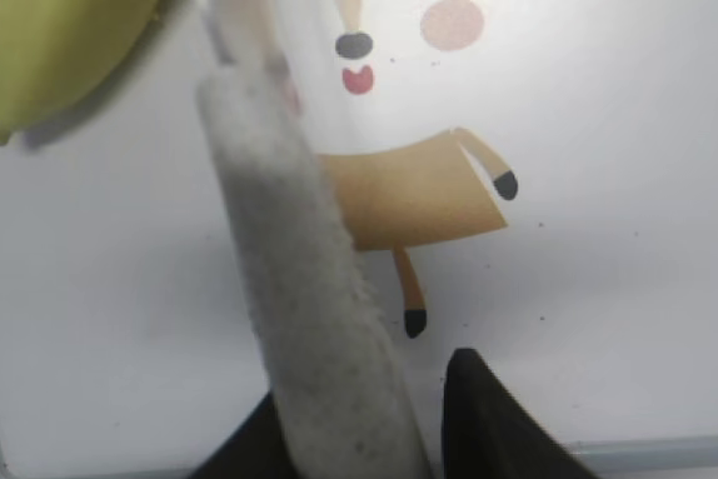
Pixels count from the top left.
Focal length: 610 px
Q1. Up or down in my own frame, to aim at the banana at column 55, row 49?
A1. up

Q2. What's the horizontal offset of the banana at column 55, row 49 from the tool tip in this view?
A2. 6.2 centimeters to the left

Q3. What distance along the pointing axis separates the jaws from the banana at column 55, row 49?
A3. approximately 2.6 centimeters

